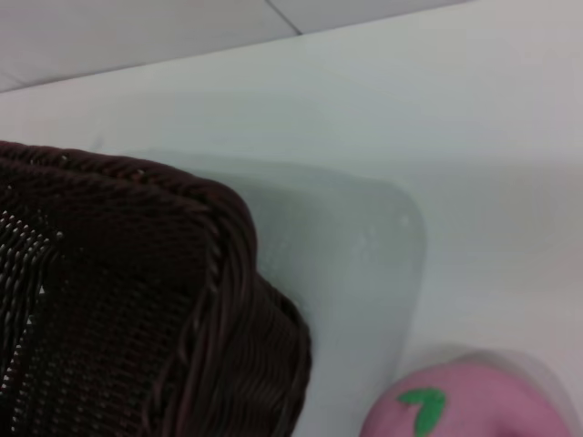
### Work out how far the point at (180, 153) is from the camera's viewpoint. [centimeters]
38.7 centimeters

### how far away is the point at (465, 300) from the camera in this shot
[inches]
8.8 inches

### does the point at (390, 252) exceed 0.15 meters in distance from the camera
yes

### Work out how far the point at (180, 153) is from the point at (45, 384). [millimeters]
174 millimeters

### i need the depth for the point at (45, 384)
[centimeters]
35.3 centimeters

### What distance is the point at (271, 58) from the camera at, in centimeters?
36.3 centimeters

